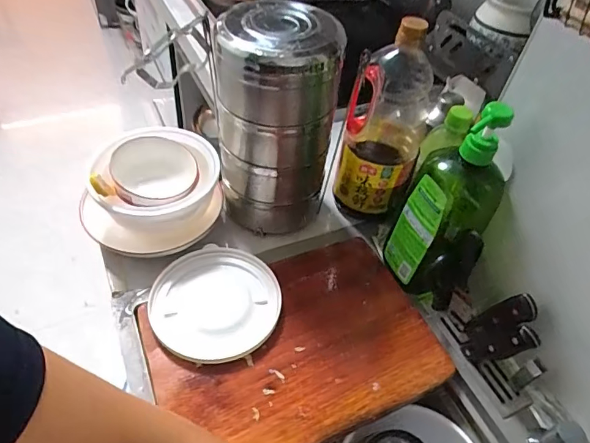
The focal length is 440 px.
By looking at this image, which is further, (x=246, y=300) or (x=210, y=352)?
(x=246, y=300)

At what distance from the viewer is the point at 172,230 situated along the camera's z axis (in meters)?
0.60

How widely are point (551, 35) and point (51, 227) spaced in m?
1.71

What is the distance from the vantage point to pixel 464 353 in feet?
1.81

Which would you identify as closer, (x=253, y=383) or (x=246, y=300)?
(x=253, y=383)

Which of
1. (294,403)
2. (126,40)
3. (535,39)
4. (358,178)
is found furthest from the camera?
(126,40)

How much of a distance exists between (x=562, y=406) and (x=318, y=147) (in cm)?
43.1

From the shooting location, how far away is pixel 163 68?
21.83 inches

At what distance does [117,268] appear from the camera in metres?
0.60

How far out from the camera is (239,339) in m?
0.53

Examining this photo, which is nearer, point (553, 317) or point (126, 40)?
point (553, 317)

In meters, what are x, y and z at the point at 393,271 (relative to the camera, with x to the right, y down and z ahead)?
(0.140, 0.072, 0.624)

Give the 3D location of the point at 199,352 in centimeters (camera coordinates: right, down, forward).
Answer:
(-11.3, 15.5, 51.9)

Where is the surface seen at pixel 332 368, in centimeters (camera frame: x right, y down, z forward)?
(4.5, 17.7, 52.9)

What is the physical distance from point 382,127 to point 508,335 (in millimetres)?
350

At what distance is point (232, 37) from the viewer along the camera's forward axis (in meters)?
0.48

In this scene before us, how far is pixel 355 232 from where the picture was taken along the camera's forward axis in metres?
0.68

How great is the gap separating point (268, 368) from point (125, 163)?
1.219 feet

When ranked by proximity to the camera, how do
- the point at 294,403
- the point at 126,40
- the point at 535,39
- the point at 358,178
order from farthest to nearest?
the point at 126,40
the point at 358,178
the point at 294,403
the point at 535,39

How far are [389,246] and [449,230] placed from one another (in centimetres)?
11.1

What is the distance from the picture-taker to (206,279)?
0.59m

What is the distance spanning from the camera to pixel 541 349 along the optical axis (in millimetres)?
530

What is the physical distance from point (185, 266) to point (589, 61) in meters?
0.51
